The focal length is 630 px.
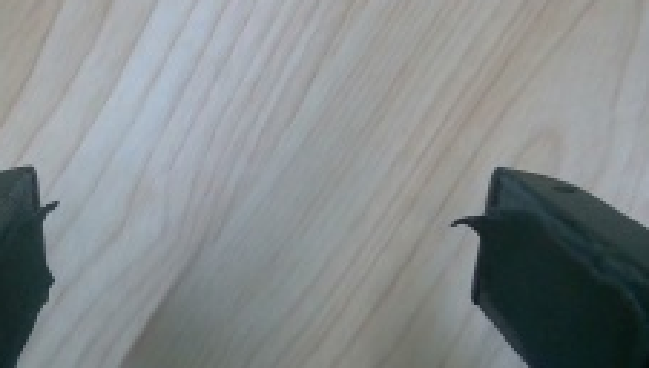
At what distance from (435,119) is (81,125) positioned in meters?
0.078

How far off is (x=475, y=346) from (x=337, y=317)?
2.6 cm

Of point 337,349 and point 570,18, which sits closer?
point 337,349

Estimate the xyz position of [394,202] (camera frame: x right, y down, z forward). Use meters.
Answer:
(0.014, 0.004, 0.131)

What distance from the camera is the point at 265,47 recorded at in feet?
0.478

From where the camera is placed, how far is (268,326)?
120 millimetres

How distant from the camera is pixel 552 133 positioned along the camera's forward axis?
0.452 ft

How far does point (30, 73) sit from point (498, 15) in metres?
0.109

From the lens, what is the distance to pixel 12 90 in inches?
5.54

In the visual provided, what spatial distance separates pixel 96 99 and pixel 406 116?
2.76 inches

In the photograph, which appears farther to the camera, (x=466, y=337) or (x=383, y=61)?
(x=383, y=61)

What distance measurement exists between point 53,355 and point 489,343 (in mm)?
84

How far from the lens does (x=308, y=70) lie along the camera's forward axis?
14.3cm

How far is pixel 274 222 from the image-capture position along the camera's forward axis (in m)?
0.129

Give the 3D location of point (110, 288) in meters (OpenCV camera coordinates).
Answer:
(-0.044, 0.021, 0.122)

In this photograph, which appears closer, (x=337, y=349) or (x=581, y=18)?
(x=337, y=349)

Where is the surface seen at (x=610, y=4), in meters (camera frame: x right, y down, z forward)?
(0.061, -0.039, 0.151)

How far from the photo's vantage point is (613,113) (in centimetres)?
14.0

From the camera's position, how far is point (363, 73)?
5.63 inches

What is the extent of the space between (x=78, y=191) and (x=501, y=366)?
9.2 centimetres

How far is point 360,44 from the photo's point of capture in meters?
0.146
